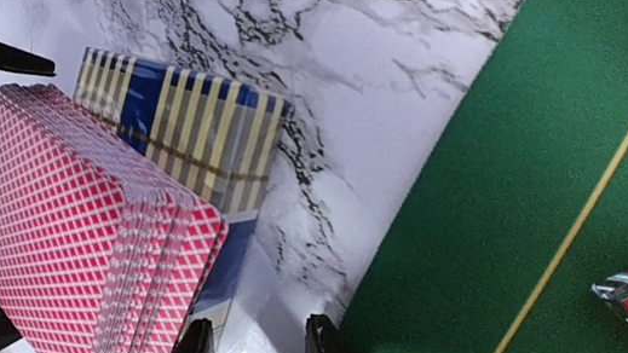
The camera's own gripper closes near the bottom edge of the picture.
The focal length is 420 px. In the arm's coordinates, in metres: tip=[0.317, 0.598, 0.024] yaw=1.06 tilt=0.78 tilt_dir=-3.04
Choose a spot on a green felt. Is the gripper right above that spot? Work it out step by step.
Green felt: pixel (525, 148)
Going straight down, the gripper lands at: (277, 328)
Error right in the image ≈ 0.061 m
Error up in the image ≈ 0.042 m
Image right, in the arm's axes = (cos(yaw), sin(yaw)) = (cos(1.06), sin(1.06)) = (0.489, 0.872)
Image up, in the arm's axes = (-sin(yaw), cos(yaw)) = (-0.872, 0.489)
Move = error right · image right + error up · image up = 0.061 · (0.489, 0.872) + 0.042 · (-0.872, 0.489) = (-0.007, 0.074) m
New position = tip + move = (0.317, 0.598) + (-0.007, 0.074) = (0.310, 0.672) m
Distance to move = √((-0.007)² + 0.074²) = 0.074 m
Lined up (within 0.02 m)? 0.074 ≥ 0.02, so no
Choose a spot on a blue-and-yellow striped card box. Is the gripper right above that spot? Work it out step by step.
Blue-and-yellow striped card box: pixel (208, 128)
Going straight down, the gripper lands at: (277, 328)
Error right in the image ≈ -0.006 m
Error up in the image ≈ 0.050 m
Image right, in the arm's axes = (cos(yaw), sin(yaw)) = (cos(1.06), sin(1.06)) = (0.489, 0.872)
Image up, in the arm's axes = (-sin(yaw), cos(yaw)) = (-0.872, 0.489)
Move = error right · image right + error up · image up = -0.006 · (0.489, 0.872) + 0.050 · (-0.872, 0.489) = (-0.047, 0.019) m
New position = tip + move = (0.317, 0.598) + (-0.047, 0.019) = (0.270, 0.617) m
Distance to move = √((-0.047)² + 0.019²) = 0.051 m
Lined up (within 0.02 m)? 0.051 ≥ 0.02, so no
